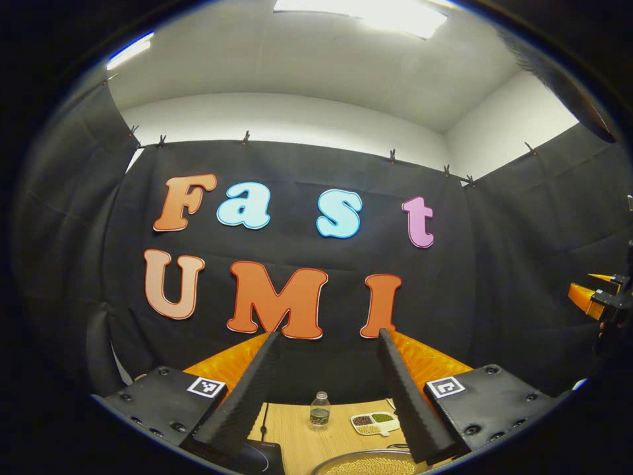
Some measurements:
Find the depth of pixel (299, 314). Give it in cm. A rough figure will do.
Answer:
approximately 63 centimetres
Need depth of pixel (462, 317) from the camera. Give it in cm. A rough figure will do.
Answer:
approximately 60 centimetres
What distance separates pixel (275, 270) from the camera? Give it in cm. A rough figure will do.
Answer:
approximately 65 centimetres
